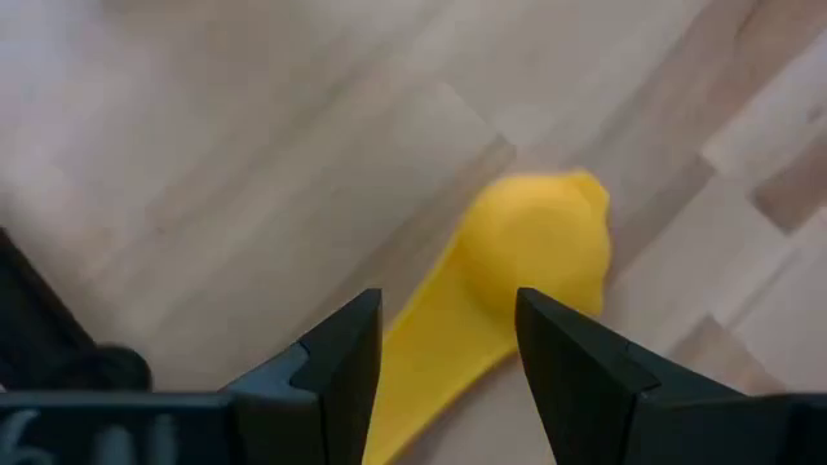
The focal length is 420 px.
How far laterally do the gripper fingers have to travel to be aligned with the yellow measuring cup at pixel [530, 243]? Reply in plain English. To be in line with the yellow measuring cup at pixel [530, 243], the fingertips should slide 27 millimeters to the right.
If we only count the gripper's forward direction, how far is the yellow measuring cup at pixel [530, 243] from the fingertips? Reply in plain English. Moving straight along its axis, the tool tip reaches the level of the yellow measuring cup at pixel [530, 243] after 30 millimeters.
